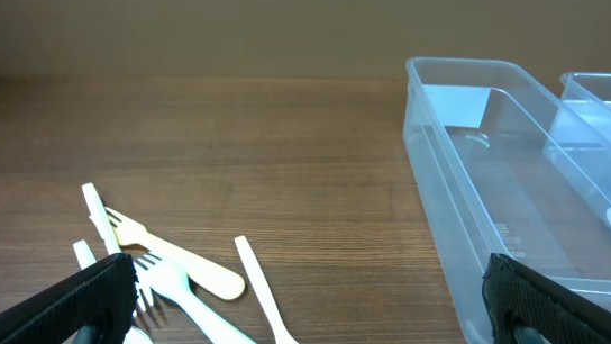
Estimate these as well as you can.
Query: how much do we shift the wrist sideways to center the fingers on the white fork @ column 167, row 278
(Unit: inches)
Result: 4.1 in to the left
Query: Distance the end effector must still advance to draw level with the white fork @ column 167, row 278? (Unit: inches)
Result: 4.9 in
